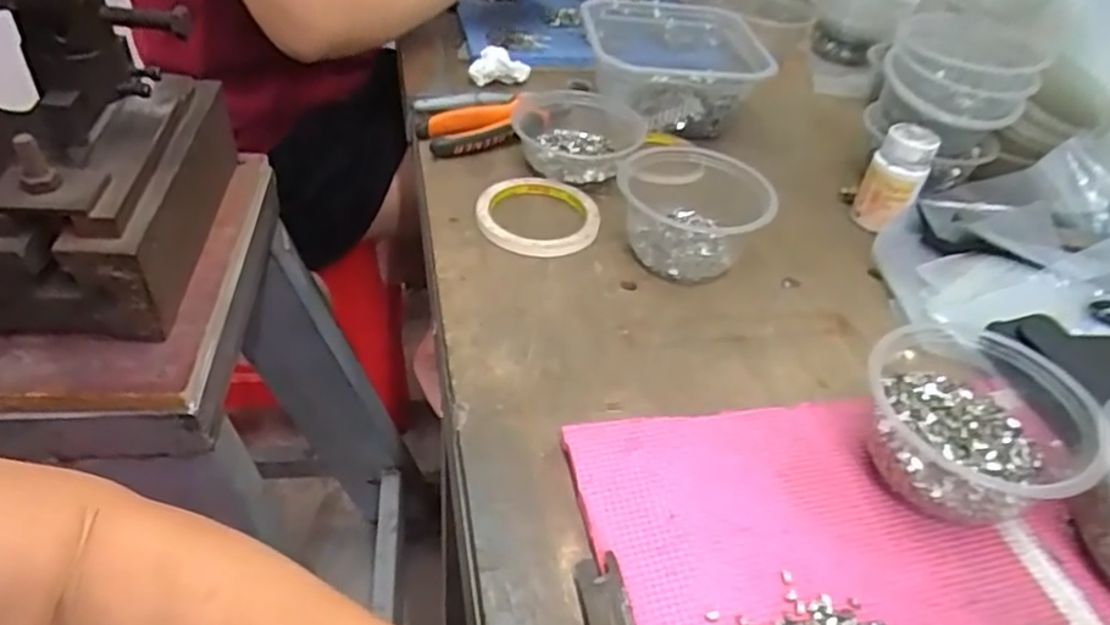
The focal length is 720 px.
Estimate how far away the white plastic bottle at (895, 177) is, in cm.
60.0
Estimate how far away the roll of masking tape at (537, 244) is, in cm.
58.2
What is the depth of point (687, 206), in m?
0.536
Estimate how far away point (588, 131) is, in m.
0.624
